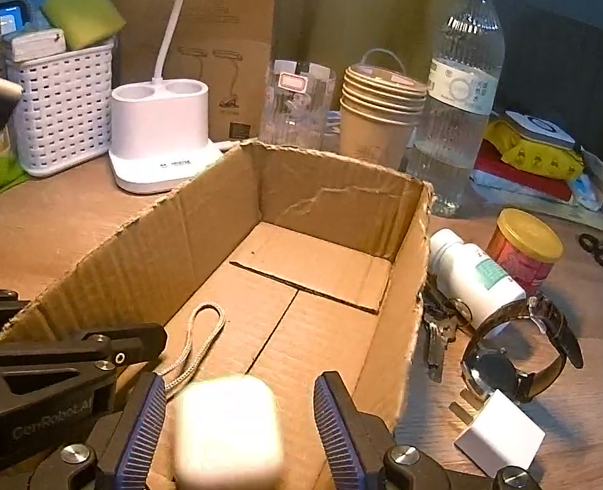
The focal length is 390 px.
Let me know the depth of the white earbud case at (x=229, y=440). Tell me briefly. In camera coordinates, the white earbud case at (x=229, y=440) has a depth of 136 millimetres.
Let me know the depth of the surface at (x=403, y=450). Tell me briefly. In camera coordinates, the surface at (x=403, y=450) has a depth of 78 millimetres.
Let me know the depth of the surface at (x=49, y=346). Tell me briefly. In camera coordinates, the surface at (x=49, y=346) has a depth of 108 millimetres.
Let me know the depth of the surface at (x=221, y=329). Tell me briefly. In camera coordinates, the surface at (x=221, y=329) has a depth of 208 millimetres.
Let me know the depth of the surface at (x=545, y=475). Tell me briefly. In camera coordinates, the surface at (x=545, y=475) has a depth of 162 millimetres.
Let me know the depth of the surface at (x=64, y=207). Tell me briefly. In camera coordinates, the surface at (x=64, y=207) has a depth of 274 millimetres.
